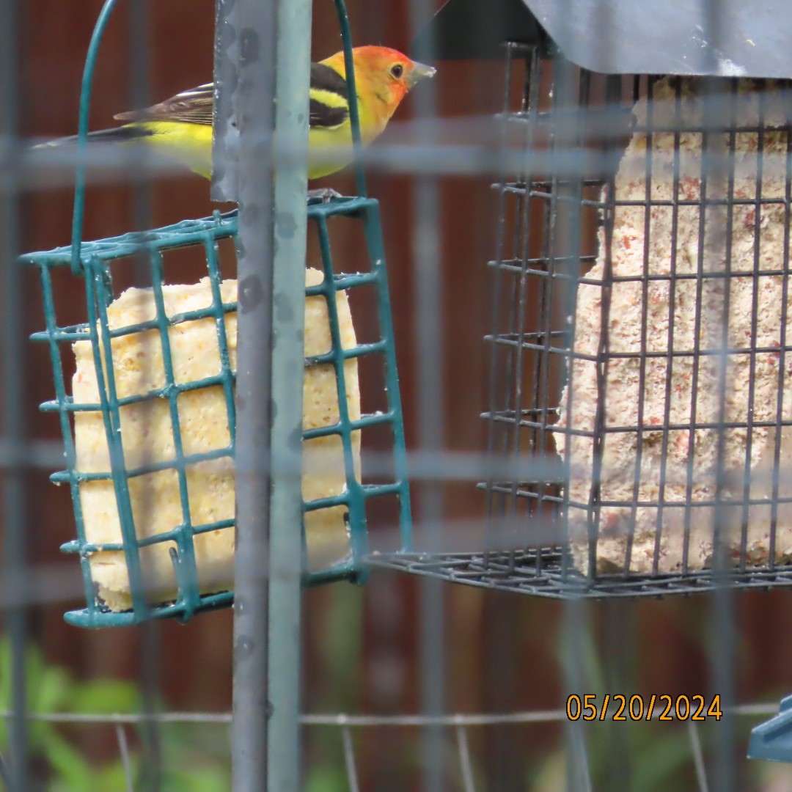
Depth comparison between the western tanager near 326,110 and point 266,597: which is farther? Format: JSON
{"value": "western tanager near 326,110"}

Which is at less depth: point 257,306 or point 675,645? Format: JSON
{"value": "point 257,306"}

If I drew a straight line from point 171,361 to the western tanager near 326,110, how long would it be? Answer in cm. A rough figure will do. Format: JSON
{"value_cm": 19}

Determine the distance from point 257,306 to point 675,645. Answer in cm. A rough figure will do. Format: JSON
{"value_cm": 49}

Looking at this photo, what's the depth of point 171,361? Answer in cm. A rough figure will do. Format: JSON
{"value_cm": 65}

